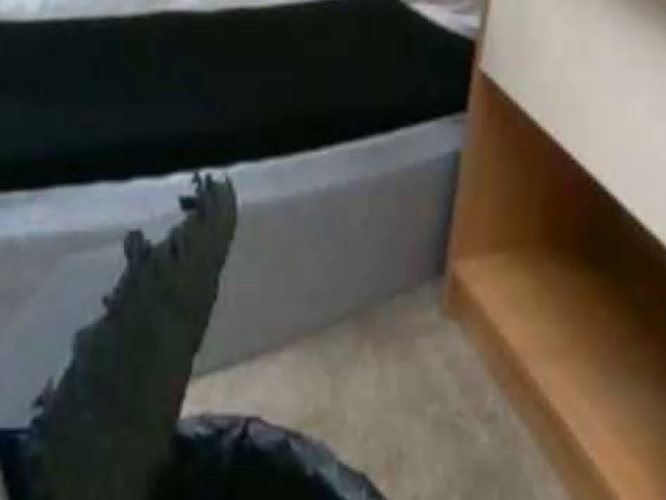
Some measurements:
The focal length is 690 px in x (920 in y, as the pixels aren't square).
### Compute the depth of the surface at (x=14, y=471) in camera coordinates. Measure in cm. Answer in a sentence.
The surface at (x=14, y=471) has a depth from the camera of 8.2 centimetres.

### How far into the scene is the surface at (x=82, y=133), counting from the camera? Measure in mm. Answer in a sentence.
The surface at (x=82, y=133) appears at a camera distance of 702 millimetres.

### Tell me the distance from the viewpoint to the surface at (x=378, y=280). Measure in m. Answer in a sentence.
The z-distance from the camera to the surface at (x=378, y=280) is 0.878 metres.

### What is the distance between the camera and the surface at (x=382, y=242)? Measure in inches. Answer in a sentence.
The distance from the camera to the surface at (x=382, y=242) is 33.5 inches.

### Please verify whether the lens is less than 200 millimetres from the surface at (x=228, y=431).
No.

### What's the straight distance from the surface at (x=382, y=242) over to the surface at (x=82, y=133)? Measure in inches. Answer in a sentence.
The straight-line distance between the surface at (x=382, y=242) and the surface at (x=82, y=133) is 13.4 inches.

